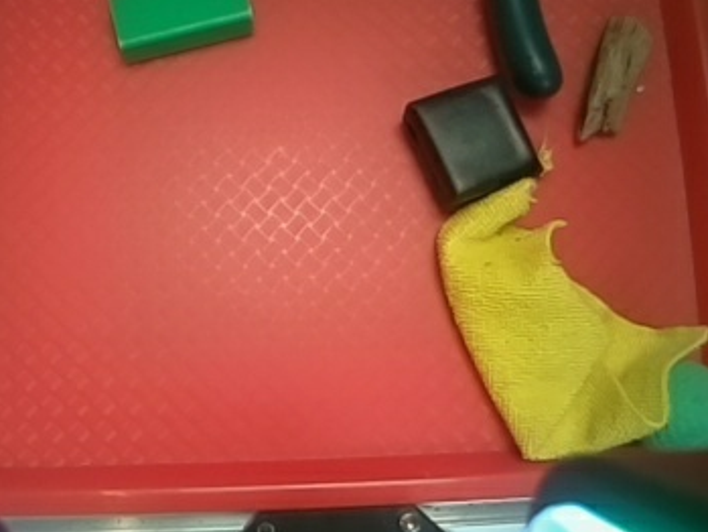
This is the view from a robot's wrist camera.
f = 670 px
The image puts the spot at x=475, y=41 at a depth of 324mm.
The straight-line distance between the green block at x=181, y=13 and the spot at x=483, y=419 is 226mm.
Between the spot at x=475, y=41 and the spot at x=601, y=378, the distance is 163mm.
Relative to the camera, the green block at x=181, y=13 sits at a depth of 300mm.
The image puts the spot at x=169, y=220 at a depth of 295mm.
